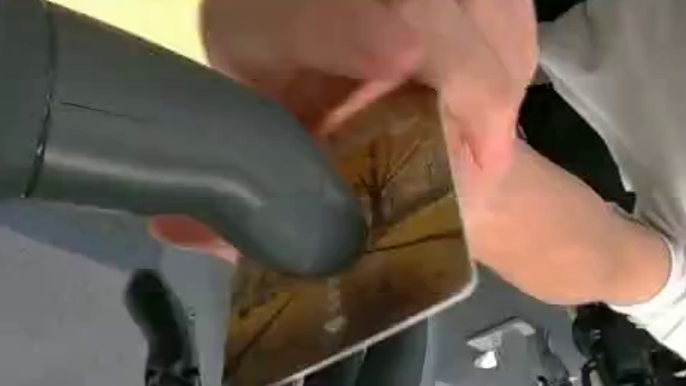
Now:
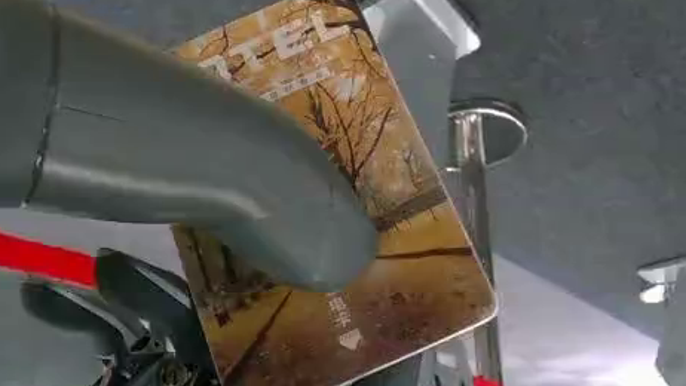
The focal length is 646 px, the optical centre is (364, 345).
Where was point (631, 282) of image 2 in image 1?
[466, 352]
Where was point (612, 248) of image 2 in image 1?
[439, 324]
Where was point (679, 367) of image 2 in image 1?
out of view
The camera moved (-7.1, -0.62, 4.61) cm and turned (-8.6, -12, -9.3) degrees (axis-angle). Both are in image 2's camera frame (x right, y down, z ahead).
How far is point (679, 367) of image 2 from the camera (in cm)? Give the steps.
Same point in image 1: out of view, so can't triangulate
Estimated depth: about 313.9 cm
